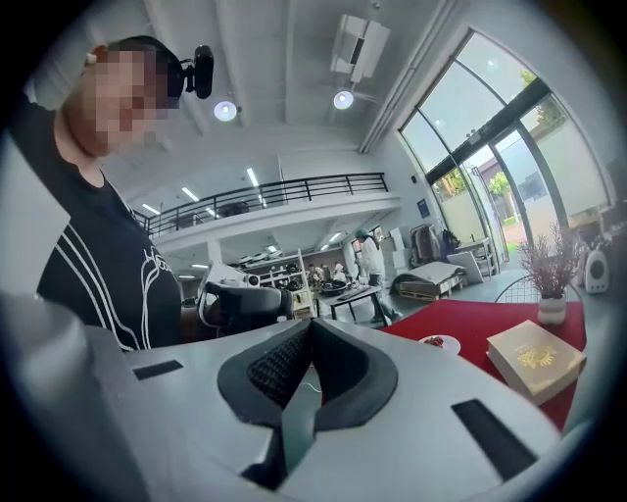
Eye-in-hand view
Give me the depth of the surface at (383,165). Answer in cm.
425.7 centimetres
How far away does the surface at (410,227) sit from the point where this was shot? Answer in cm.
380.7 centimetres
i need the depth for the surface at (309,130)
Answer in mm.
4396 millimetres
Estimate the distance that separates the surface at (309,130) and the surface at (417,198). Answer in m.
4.180 metres
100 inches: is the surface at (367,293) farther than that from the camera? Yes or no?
No
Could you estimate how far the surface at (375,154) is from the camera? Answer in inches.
174.9 inches
